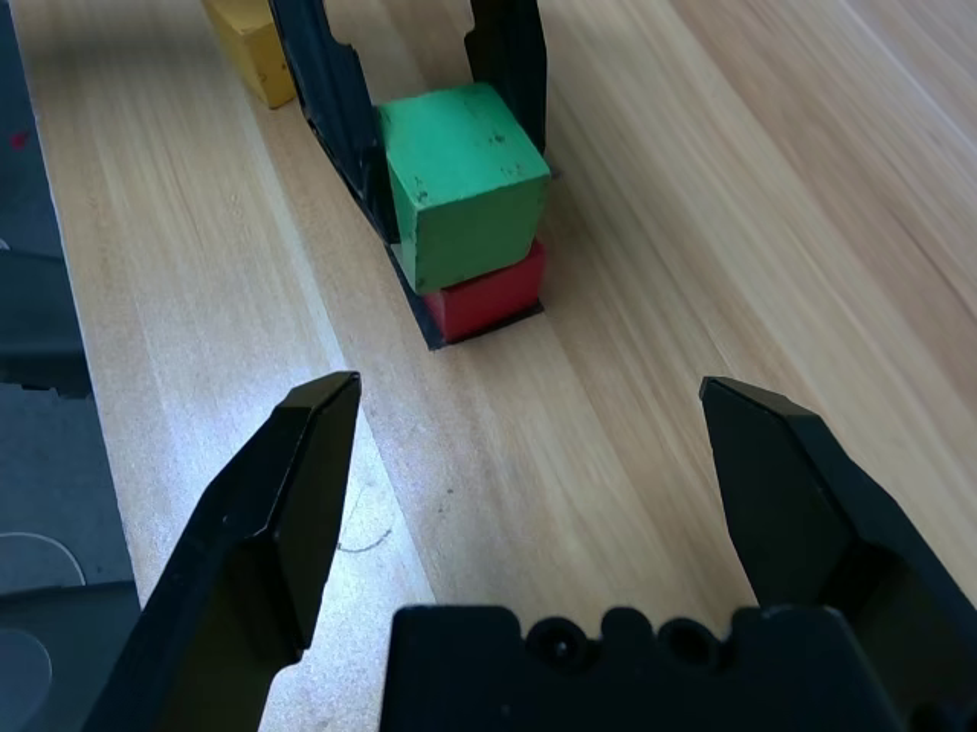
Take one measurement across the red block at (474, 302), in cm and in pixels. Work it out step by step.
True size ≈ 4.4 cm
Endpoints: (436, 321), (543, 269)
Apparent size = √((543 - 436)² + (321 - 269)²) = 119 px
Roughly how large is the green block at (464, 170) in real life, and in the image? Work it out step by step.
True size ≈ 5.5 cm
Endpoints: (448, 91), (485, 272)
Apparent size = √((485 - 448)² + (272 - 91)²) = 185 px
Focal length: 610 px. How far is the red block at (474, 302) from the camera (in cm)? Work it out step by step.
Depth = focal length × true size / apparent size = 610 × 4.4 / 119 = 22.6 cm
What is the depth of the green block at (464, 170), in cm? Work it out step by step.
Depth = focal length × true size / apparent size = 610 × 5.5 / 185 = 18.1 cm
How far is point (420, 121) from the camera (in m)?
0.17
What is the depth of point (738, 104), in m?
0.29
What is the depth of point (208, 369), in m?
0.23
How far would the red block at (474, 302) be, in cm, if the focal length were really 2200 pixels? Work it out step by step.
Depth = focal length × true size / apparent size = 2200 × 4.4 / 119 = 81.3 cm
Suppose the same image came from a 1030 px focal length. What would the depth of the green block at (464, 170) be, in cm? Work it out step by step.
Depth = focal length × true size / apparent size = 1030 × 5.5 / 185 = 30.6 cm
